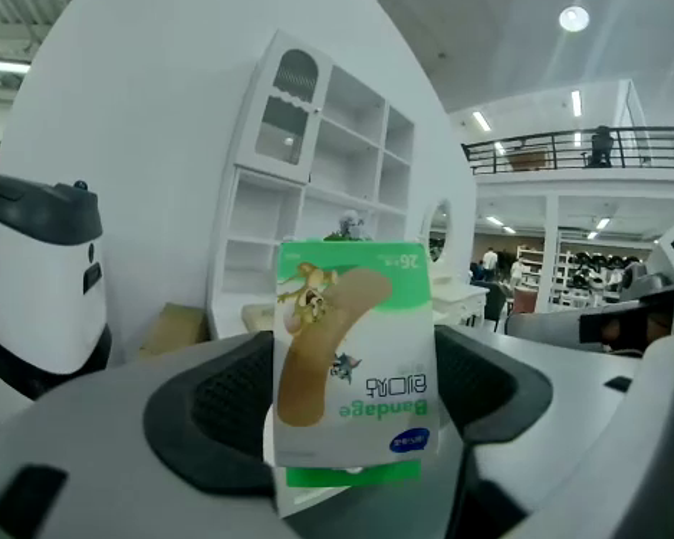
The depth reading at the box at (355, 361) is 9.6 cm.
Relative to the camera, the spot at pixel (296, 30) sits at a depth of 77.3 cm.
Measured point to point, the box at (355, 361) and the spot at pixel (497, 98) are 575.2 cm apart.
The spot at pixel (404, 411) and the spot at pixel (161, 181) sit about 106.3 cm from each other.
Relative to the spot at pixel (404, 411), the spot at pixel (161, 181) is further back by 62.6 cm.
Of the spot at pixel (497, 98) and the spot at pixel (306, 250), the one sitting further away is the spot at pixel (497, 98).
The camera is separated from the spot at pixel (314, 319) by 10.0 cm.
